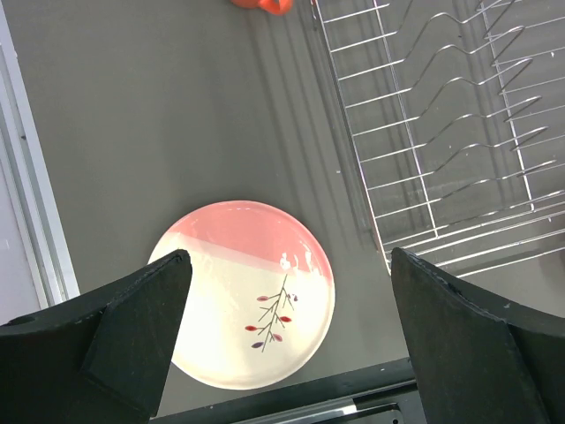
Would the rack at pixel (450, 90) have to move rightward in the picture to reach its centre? No
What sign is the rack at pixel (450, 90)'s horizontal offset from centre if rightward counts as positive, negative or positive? Positive
